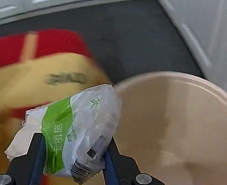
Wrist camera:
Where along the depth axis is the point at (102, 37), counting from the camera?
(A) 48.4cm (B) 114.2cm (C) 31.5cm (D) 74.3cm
B
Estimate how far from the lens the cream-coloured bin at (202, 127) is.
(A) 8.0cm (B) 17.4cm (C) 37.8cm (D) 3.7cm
C
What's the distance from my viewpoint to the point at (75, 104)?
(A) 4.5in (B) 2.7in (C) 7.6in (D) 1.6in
A
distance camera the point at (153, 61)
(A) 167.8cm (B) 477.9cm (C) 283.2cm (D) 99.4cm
D
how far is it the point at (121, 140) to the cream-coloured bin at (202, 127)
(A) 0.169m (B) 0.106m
A
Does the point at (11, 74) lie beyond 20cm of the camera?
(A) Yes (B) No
A
